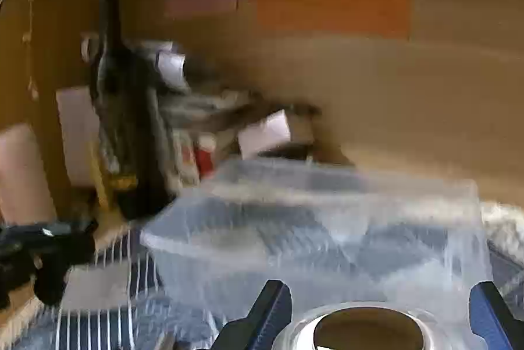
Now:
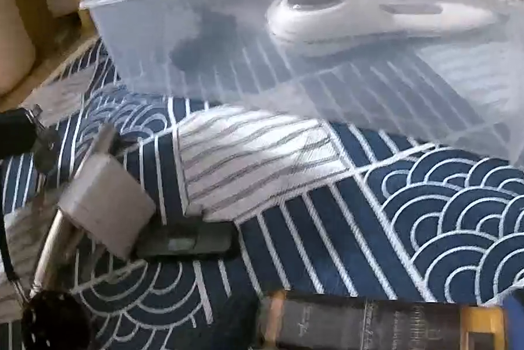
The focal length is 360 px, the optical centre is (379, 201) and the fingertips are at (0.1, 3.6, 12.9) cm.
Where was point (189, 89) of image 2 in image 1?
[223, 308]
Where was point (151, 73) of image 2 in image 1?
[187, 288]
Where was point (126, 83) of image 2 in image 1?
[167, 291]
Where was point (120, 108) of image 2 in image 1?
[168, 313]
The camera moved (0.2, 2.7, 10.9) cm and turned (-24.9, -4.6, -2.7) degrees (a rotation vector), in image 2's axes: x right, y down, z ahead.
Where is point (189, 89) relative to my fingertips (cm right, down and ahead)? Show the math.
Same point in image 1: (223, 308)
Lens distortion: too large to triangulate
Estimated depth ~ 17.0 cm
Right of the camera ~ -10.4 cm
Down from the camera ~ -6.1 cm
From the fingertips = (right, down, depth) - fingertips = (-10.4, -6.1, 17.0) - (0.1, 3.6, 12.9) = (-10.5, -9.7, 4.1) cm
If I closed now, would that point be between the fingertips? no
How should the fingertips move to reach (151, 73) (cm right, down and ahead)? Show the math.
Same point in image 1: (187, 288)
Lens distortion: too large to triangulate
Estimated depth ~ 16.4 cm
Right of the camera ~ -12.9 cm
Down from the camera ~ -7.3 cm
From the fingertips = (right, down, depth) - fingertips = (-12.9, -7.3, 16.4) - (0.1, 3.6, 12.9) = (-13.0, -10.9, 3.5) cm
If I closed now, would that point be between the fingertips? no
